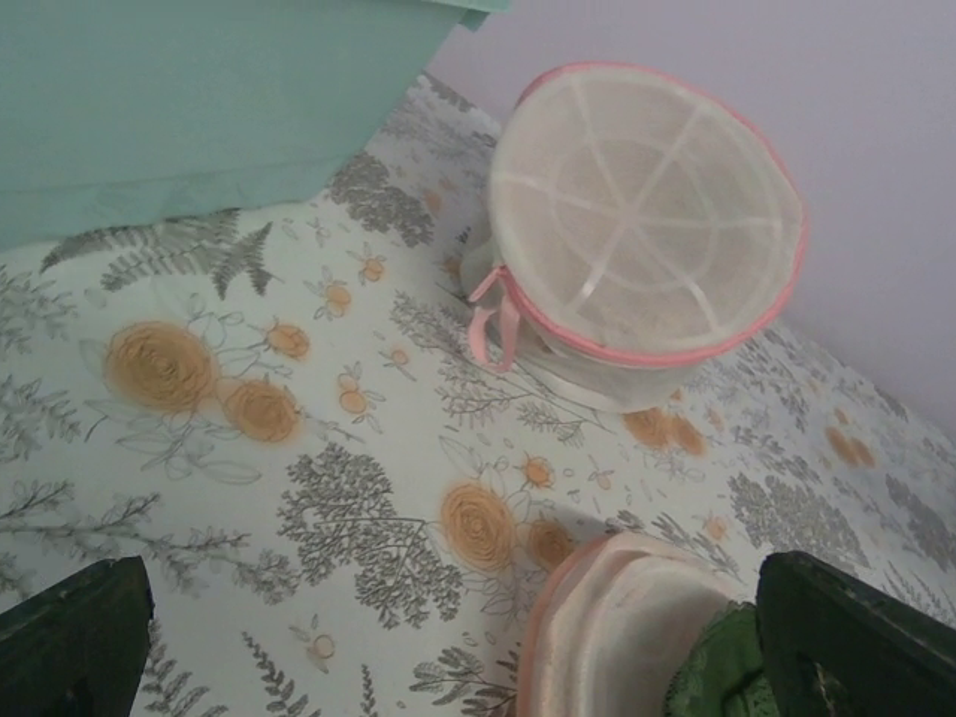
Q1. The pink strap @ (507, 321) left of the hand? (Y/N)
A1. N.

Q2. To get the laundry bag @ (631, 269) to the horizontal middle of the wrist-camera image, which way does it need to be moved sideways?
A2. left

